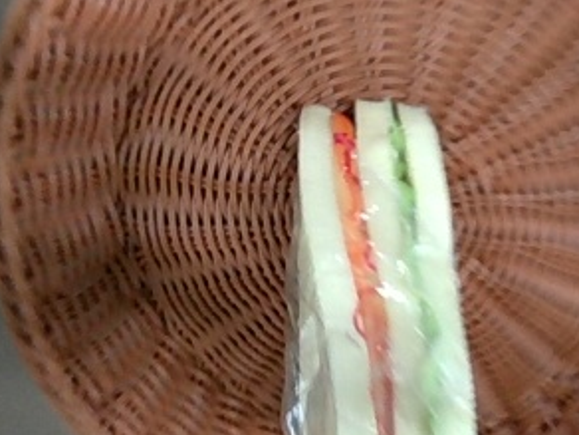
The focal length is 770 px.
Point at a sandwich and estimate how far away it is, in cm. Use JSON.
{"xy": [387, 430], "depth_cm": 22.9}
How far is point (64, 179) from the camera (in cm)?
29.1
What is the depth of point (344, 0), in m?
0.287
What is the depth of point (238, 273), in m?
0.320
